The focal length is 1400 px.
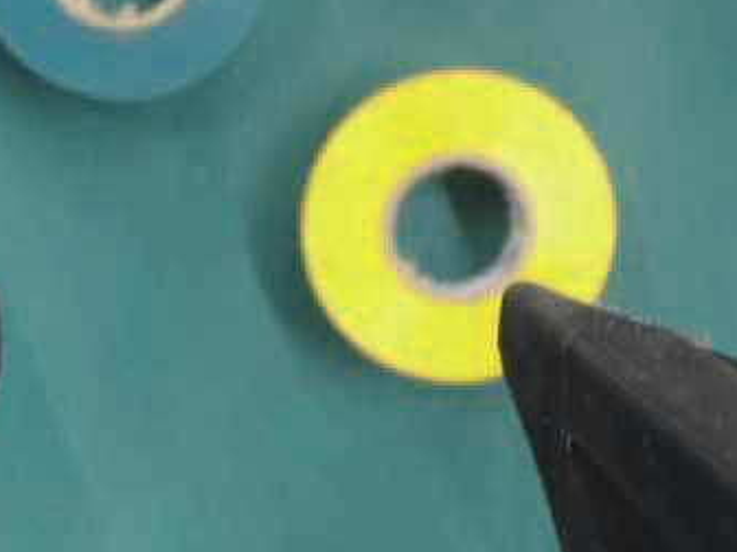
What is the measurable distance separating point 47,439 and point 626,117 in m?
0.167

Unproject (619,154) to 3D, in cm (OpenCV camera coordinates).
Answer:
(6.2, -3.0, 35.5)

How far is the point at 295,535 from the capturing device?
1.182 feet

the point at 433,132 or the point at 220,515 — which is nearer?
the point at 433,132

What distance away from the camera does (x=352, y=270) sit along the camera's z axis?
33.5 cm

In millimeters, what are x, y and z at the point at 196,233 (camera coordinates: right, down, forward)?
(-43, -11, 349)

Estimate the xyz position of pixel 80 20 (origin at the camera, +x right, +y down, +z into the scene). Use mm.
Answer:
(-67, -60, 323)

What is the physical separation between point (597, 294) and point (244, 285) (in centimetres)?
8.7

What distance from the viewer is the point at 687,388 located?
12.3 cm

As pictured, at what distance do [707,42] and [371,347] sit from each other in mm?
113

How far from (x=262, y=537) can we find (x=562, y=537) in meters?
0.215

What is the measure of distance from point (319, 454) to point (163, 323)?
0.171 feet

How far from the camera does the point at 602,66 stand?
0.352 metres

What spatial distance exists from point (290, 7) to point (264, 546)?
0.451ft

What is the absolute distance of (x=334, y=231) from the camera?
0.333 m

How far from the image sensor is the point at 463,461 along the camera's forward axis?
36.2 centimetres

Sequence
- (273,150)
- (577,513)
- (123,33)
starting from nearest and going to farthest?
(577,513)
(123,33)
(273,150)

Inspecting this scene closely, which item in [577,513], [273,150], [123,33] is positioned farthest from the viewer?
[273,150]

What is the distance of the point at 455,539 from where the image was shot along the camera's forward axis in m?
0.364

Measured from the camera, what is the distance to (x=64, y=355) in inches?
13.76

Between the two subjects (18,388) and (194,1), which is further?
(18,388)

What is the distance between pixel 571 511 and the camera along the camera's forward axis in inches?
5.85

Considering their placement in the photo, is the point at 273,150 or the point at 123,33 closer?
the point at 123,33
